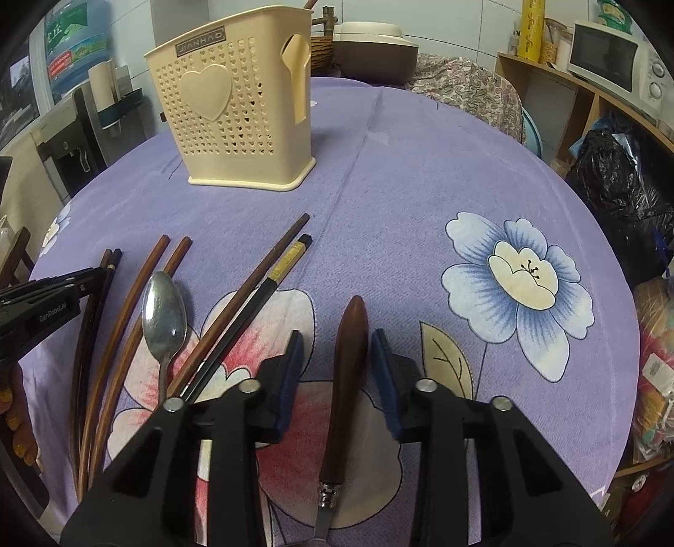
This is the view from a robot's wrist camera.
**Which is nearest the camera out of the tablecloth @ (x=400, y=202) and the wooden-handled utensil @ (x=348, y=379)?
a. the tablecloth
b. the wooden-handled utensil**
b. the wooden-handled utensil

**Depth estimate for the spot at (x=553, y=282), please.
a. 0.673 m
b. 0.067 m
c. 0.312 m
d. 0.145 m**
d. 0.145 m

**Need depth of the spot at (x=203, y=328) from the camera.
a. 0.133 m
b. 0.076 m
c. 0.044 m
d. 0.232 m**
a. 0.133 m

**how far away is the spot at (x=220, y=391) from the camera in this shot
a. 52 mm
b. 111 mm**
b. 111 mm

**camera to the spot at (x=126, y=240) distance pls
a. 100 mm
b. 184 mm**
b. 184 mm

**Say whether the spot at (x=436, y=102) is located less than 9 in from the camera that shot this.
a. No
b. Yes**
a. No

